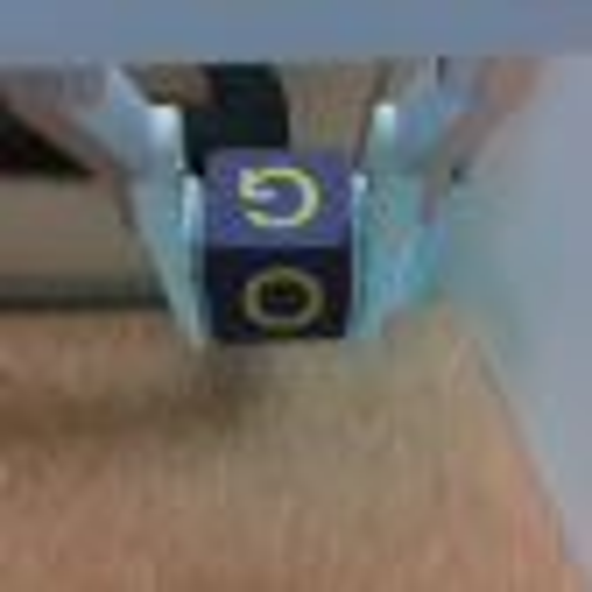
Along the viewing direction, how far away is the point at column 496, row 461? 407 mm
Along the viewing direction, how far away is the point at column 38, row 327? 400 mm
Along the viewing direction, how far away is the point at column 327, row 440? 393 mm
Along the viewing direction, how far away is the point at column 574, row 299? 376 mm
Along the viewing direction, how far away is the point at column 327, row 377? 421 mm
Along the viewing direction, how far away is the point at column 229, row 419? 388 mm
